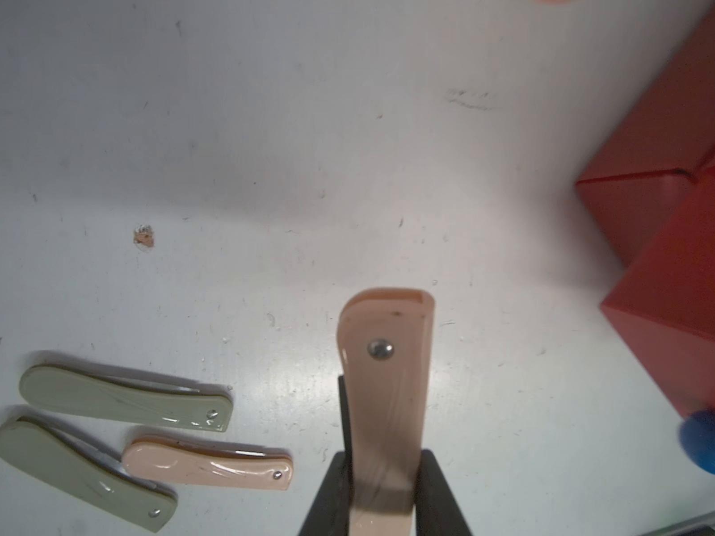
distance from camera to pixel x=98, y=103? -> 146 mm
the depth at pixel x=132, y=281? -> 163 mm
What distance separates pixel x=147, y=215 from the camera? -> 159 mm
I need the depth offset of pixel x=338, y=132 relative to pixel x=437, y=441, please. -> -66 mm
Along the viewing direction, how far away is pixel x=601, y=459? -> 307 mm
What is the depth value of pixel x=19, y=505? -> 168 mm
